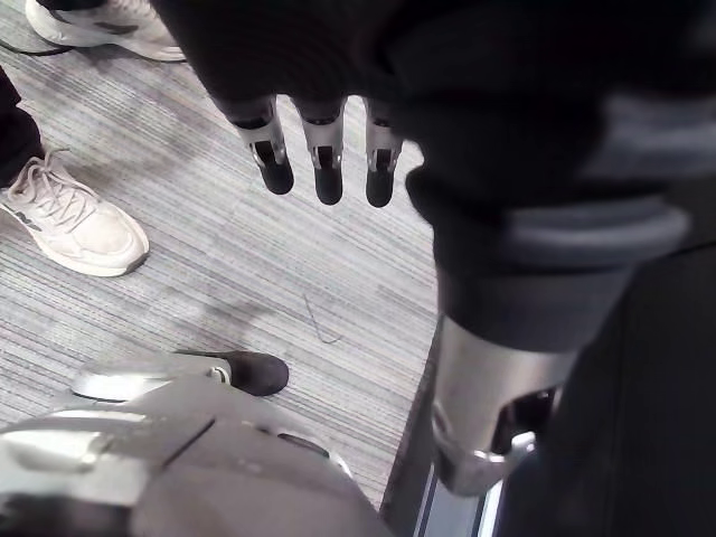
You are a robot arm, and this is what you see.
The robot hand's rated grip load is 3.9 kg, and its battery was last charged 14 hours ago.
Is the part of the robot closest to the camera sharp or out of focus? Blurry and out of focus
Check: point x=156, y=500 nearer than 20 centimetres to camera? yes
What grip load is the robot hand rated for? 3.9 kg
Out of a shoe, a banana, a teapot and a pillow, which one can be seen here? Shoe
At what distance from the camera does point x=123, y=361 appear? Tell me briefly. Looks like 48.2 centimetres.
Work out how far the floor at x=223, y=256 is from point x=114, y=27. Tell me briefly. About 42.2 centimetres.
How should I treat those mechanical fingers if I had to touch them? Make sure the robot is powered off, then touch them gently without forcing the joints.
